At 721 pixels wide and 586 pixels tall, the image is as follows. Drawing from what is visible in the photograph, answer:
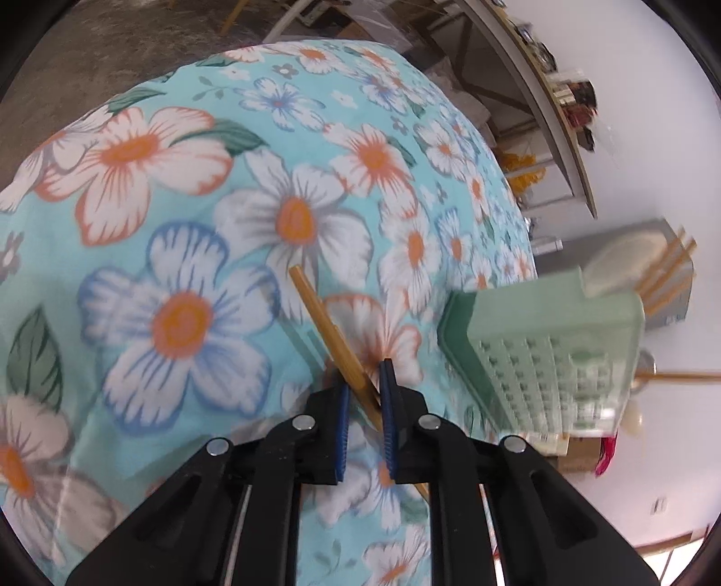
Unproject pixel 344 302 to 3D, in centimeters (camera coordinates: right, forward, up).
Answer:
(-0.7, 10.8, 0.0)

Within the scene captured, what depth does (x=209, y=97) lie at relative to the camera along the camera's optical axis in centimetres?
8.4

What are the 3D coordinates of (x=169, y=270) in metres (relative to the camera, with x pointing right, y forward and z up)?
(-0.056, 0.067, 0.010)

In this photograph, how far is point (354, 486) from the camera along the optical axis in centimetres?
10.6

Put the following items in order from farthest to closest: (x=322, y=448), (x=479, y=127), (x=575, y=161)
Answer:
(x=479, y=127) → (x=575, y=161) → (x=322, y=448)

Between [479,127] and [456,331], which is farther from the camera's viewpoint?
[479,127]

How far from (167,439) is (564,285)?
211 mm

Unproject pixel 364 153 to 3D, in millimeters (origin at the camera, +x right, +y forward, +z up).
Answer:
(2, 134, 81)

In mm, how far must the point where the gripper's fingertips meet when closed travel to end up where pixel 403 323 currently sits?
33

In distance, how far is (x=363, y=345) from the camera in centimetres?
11.5

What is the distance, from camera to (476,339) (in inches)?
6.73

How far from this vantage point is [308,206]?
0.096 metres

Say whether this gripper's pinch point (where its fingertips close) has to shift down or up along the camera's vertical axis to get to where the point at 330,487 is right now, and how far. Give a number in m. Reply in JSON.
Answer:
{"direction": "down", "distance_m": 0.041}

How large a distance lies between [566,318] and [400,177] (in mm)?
128

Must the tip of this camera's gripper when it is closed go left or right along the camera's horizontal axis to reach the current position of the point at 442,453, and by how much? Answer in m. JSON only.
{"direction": "right", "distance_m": 0.022}

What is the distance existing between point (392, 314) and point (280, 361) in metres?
0.057

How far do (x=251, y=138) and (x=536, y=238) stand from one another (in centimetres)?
238.3

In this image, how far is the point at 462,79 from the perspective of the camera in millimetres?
1142

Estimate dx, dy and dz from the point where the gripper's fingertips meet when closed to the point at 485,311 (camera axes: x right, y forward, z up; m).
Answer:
(0.086, 0.048, 0.030)

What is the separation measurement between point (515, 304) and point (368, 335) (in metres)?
0.111

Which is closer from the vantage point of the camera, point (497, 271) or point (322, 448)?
point (322, 448)

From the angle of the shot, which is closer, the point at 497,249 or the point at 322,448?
the point at 322,448

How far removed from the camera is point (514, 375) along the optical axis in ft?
0.583

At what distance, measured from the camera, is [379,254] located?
124 mm

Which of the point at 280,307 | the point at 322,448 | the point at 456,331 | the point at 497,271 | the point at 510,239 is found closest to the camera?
the point at 322,448

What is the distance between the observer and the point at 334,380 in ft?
0.357

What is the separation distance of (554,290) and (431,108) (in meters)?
0.212
